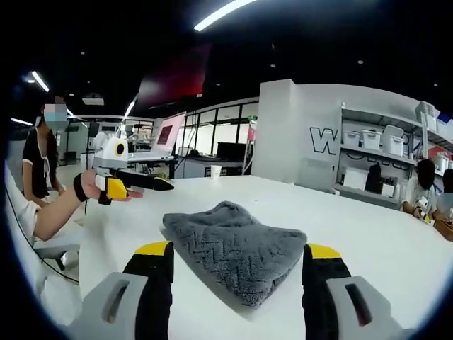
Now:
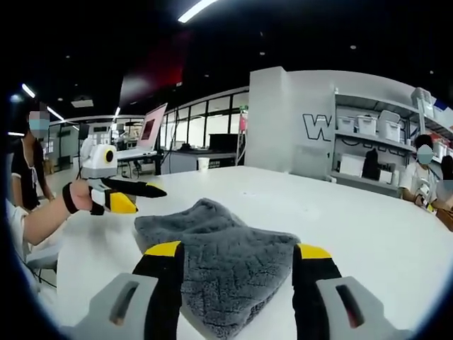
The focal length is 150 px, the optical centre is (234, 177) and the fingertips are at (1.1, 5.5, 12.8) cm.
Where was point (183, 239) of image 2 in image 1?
[215, 231]
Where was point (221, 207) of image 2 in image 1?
[243, 208]
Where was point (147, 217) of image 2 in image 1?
[176, 214]
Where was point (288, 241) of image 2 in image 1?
[298, 235]
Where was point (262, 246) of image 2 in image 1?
[278, 238]
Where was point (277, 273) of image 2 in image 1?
[291, 255]
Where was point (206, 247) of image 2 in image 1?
[236, 236]
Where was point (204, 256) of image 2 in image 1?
[236, 242]
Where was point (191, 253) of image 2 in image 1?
[225, 240]
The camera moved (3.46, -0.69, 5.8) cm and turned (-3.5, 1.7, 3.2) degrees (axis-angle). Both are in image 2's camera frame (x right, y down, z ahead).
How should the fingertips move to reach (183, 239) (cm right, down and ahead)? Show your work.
Match in image 1: (215, 231)
Lens distortion: too large to triangulate
Estimated depth ≈ 17.1 cm
Right of the camera ≈ -6.5 cm
Down from the camera ≈ 8.0 cm
Offset = (right, down, depth) - fingertips = (-6.5, 8.0, 17.1) - (1.1, 5.5, 12.8) = (-7.6, 2.5, 4.3) cm
Between the fingers? no
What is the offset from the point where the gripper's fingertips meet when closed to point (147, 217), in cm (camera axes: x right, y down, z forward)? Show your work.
Match in image 1: (176, 214)
Lens distortion: too large to triangulate
Estimated depth ≈ 23.7 cm
Right of the camera ≈ -16.2 cm
Down from the camera ≈ 7.4 cm
Offset = (right, down, depth) - fingertips = (-16.2, 7.4, 23.7) - (1.1, 5.5, 12.8) = (-17.3, 1.9, 10.9) cm
Between the fingers? no
